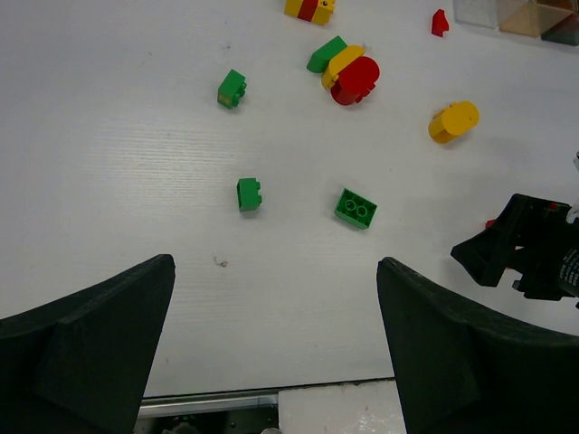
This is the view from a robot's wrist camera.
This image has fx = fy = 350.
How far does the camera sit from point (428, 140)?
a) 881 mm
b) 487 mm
b)
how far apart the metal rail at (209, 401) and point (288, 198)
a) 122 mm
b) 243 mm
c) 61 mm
b)
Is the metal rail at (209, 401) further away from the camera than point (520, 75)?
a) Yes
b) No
b)
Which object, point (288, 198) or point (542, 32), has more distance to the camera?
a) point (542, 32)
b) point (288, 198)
a)
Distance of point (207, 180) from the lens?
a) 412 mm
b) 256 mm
a)
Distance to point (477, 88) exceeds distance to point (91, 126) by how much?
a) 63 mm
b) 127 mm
b)
